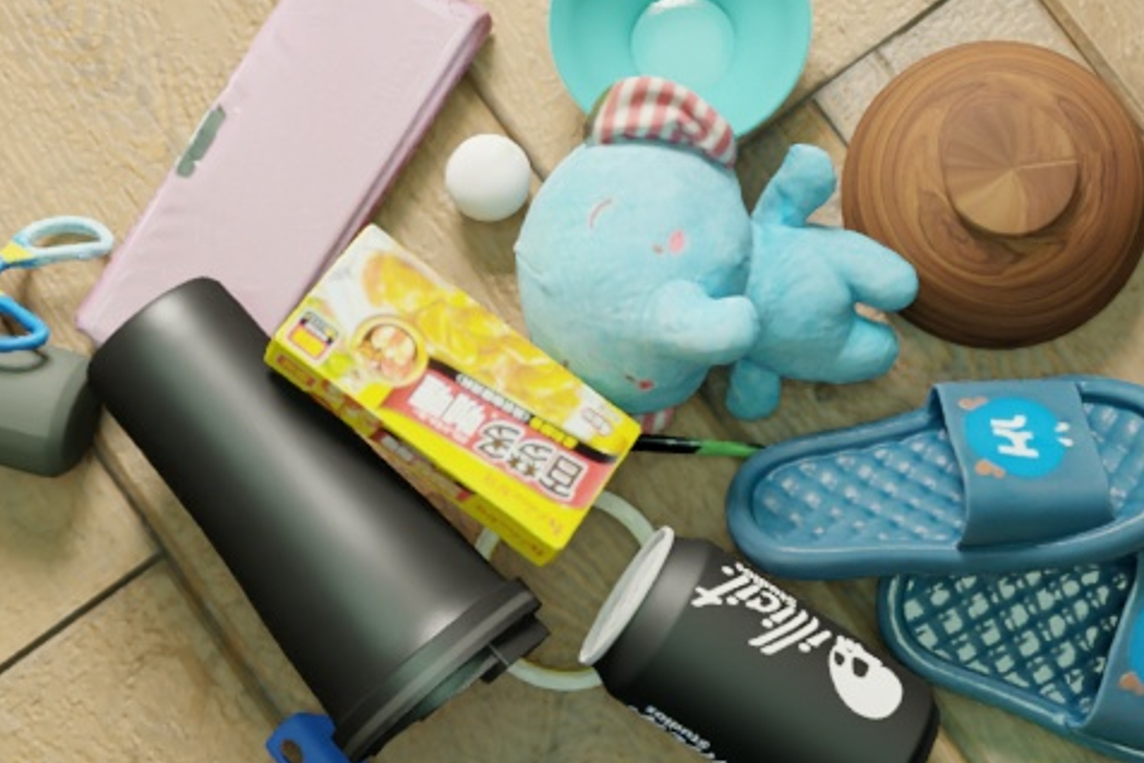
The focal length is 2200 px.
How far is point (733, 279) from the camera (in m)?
0.925
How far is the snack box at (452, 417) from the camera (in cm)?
95.6
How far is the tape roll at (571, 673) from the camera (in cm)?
101.4
